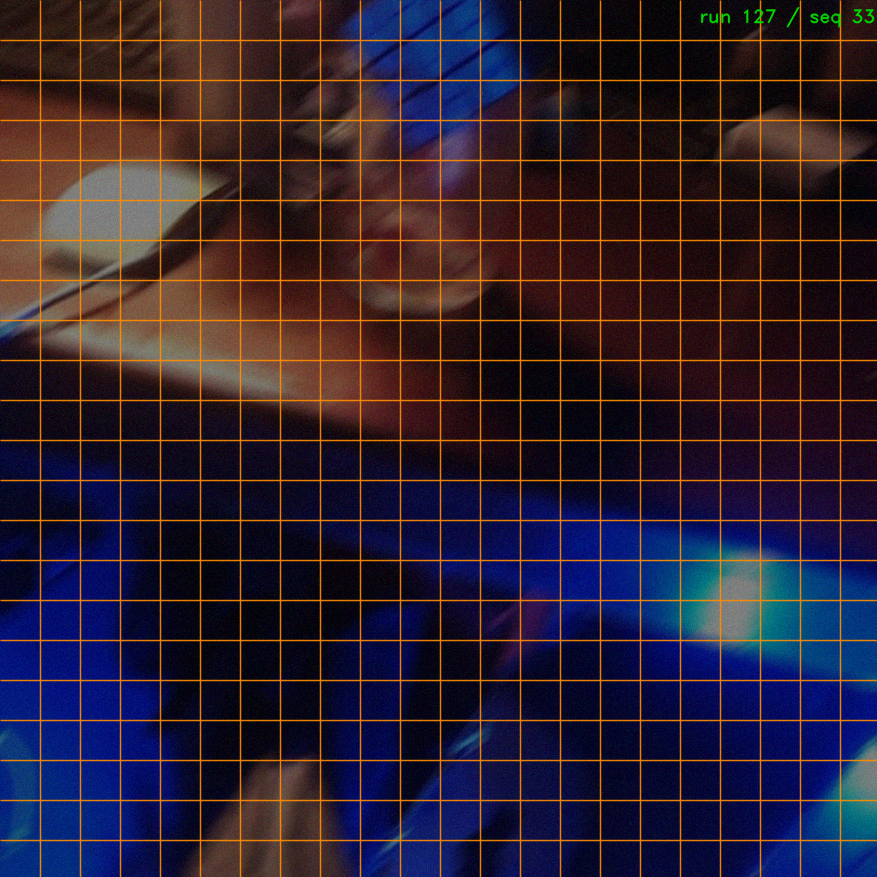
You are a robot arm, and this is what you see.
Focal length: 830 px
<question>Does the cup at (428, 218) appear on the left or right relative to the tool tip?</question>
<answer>Right.</answer>
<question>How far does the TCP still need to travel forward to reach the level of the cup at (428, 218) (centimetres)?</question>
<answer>Approx. 30.1 centimeters.</answer>
